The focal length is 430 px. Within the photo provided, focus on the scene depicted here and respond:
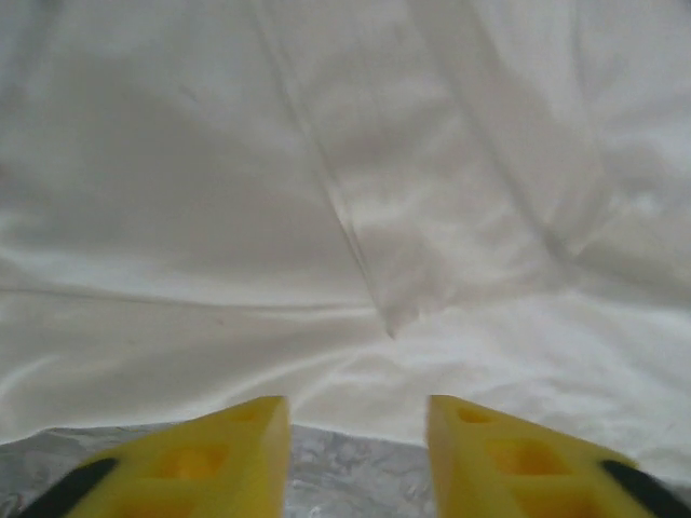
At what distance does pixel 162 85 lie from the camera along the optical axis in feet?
0.423

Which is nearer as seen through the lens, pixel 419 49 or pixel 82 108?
pixel 82 108

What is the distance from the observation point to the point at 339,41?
5.51 inches

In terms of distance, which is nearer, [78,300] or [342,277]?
[78,300]

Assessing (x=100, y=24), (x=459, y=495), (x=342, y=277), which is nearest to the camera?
(x=459, y=495)

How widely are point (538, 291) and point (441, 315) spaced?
5.6cm

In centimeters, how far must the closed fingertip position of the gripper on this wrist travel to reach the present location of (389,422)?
13.8

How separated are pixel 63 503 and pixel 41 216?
10.9 cm

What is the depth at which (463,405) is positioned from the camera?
0.083 metres

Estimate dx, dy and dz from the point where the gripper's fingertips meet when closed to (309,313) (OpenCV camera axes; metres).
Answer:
(-0.019, -0.012, 0.086)

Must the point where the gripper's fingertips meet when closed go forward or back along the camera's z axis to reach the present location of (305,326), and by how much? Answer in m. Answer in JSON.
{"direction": "forward", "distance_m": 0.087}

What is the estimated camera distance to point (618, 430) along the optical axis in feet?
0.984

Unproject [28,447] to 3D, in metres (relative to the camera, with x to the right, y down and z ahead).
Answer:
(-0.125, 0.073, 0.162)

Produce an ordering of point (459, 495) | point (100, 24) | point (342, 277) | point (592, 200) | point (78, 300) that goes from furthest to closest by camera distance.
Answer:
point (592, 200) > point (342, 277) > point (78, 300) > point (100, 24) > point (459, 495)

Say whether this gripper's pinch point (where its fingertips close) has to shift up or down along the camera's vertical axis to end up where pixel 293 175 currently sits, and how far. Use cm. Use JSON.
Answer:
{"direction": "up", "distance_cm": 6.5}

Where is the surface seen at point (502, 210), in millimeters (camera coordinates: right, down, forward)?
(68, -22, 189)

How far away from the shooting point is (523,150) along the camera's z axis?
7.06 inches

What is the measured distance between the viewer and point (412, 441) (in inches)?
9.18

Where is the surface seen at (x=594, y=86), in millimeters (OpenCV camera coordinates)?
(103, -73, 178)

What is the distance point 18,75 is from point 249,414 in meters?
0.116

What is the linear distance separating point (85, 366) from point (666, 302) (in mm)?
309

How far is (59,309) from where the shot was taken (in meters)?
0.146

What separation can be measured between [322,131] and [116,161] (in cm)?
6.8

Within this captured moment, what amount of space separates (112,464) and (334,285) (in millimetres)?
119

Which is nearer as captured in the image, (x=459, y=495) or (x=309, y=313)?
(x=459, y=495)

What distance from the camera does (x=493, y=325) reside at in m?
0.216

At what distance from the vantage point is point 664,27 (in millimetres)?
177
